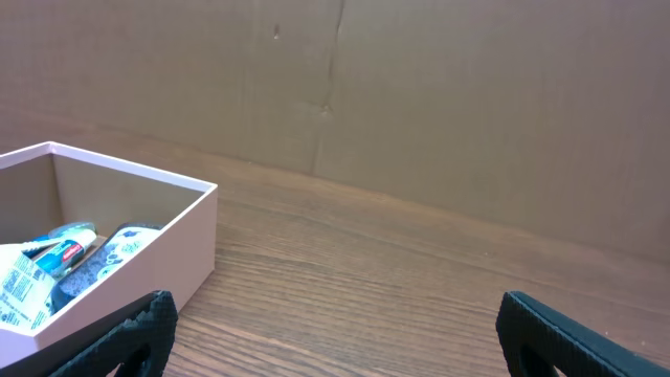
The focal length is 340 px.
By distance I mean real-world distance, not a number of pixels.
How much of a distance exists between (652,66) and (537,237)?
0.989ft

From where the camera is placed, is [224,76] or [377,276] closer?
[377,276]

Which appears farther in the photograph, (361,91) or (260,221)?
(361,91)

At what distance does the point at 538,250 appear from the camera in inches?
21.72

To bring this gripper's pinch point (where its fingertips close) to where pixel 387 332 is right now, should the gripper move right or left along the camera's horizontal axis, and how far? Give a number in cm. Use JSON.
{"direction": "right", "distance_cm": 5.6}

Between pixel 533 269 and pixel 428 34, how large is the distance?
0.39 meters

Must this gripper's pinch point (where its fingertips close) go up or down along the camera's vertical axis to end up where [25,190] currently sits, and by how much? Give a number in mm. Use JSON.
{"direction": "up", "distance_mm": 32}

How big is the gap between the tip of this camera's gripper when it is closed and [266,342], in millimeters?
238

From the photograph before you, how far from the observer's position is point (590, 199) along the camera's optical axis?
1.893 feet

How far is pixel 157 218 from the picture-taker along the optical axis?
357mm

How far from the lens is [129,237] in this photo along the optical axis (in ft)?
1.05

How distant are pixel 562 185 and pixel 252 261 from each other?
1.728 feet

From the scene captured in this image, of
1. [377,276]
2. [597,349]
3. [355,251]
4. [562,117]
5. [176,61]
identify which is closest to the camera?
[597,349]

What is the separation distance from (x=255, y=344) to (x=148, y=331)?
0.784 feet

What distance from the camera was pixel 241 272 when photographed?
0.37 m

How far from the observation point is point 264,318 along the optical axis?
32.4 centimetres

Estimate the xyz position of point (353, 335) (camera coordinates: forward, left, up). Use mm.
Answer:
(326, -21, -143)

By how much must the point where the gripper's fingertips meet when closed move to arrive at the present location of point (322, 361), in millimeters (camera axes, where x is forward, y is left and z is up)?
(199, 8, -117)

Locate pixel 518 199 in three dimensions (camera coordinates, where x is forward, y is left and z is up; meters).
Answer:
(0.598, -0.330, -0.022)

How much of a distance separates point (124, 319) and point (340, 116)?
1.777 feet

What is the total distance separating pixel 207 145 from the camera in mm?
655

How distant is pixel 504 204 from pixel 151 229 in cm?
55.8

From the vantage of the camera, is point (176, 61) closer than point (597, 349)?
No

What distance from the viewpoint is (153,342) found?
0.09 meters

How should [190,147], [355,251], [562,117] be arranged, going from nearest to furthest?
[355,251]
[562,117]
[190,147]

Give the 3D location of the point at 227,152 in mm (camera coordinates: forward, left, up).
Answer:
(654, 201, 67)

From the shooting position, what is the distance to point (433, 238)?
521 millimetres
